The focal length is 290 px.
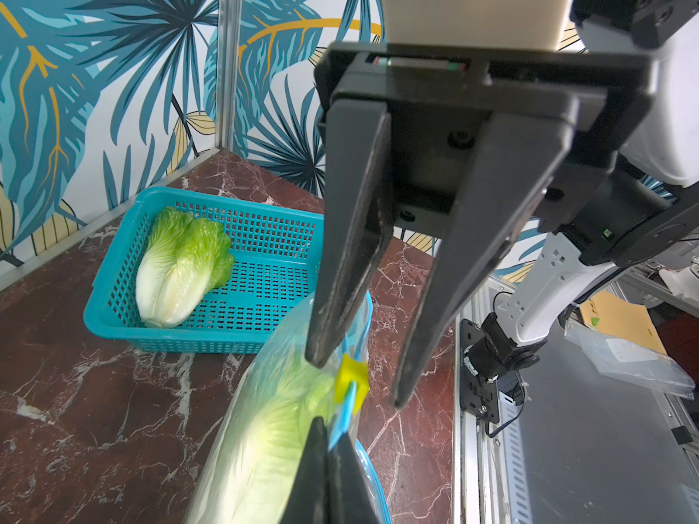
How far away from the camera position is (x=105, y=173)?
0.514m

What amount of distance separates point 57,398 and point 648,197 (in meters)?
0.686

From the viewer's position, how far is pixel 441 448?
19.03 inches

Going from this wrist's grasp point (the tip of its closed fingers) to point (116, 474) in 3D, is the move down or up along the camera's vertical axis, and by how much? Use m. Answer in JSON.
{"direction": "down", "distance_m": 0.178}

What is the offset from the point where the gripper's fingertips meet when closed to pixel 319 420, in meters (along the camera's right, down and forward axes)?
(-0.002, -0.005, -0.006)

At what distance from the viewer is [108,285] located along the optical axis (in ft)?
1.127

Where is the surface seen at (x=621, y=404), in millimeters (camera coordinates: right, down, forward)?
(598, 295, 699)

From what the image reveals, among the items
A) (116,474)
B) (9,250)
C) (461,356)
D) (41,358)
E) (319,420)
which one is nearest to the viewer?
(319,420)

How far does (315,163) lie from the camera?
0.802 m

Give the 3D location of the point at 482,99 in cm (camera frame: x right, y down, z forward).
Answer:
(3.9, -4.5, 9.0)

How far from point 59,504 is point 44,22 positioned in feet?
1.773

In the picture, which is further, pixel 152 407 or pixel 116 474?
pixel 152 407

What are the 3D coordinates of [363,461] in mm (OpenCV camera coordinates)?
(17, 251, 398)

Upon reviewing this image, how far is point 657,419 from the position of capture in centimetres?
70.8

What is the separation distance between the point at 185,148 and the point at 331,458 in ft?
2.664

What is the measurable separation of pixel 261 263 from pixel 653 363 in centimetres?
97.5

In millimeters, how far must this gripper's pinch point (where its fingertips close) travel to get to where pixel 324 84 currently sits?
117

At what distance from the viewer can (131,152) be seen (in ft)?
1.812

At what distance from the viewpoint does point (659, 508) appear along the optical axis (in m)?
0.560

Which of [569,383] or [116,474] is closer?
[116,474]

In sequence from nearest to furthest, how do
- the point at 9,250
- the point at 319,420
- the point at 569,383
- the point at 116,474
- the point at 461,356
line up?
the point at 319,420 → the point at 116,474 → the point at 9,250 → the point at 461,356 → the point at 569,383

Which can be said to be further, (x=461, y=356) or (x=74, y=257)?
(x=461, y=356)

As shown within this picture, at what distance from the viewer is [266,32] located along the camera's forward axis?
649 millimetres

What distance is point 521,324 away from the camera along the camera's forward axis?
1.542ft

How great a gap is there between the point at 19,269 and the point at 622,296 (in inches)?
61.16

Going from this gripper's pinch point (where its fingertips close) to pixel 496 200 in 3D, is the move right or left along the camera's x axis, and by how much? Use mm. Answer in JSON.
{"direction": "right", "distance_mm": 48}
